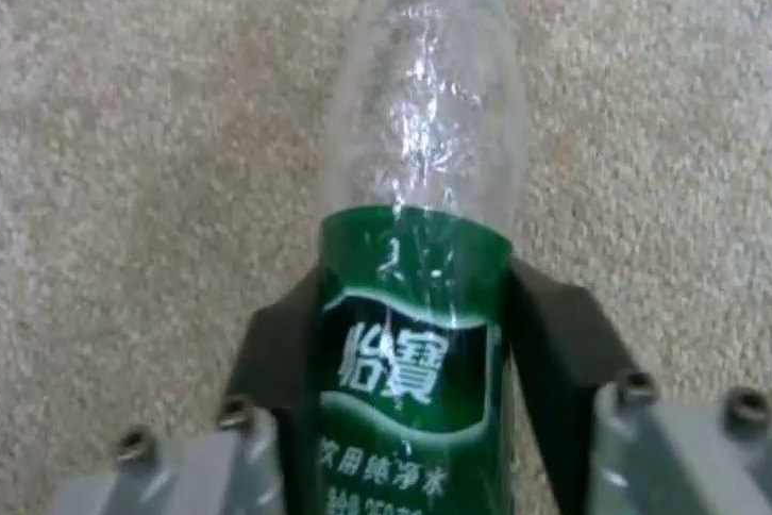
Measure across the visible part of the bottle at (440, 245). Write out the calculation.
True span ~ 4.4 cm
Edge pixels: (320, 242), (511, 247)
Apparent span = sqrt((511 - 320)**2 + (247 - 242)**2) = 191 px
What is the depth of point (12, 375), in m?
0.153
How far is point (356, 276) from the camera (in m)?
0.112
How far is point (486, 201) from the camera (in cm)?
12.0
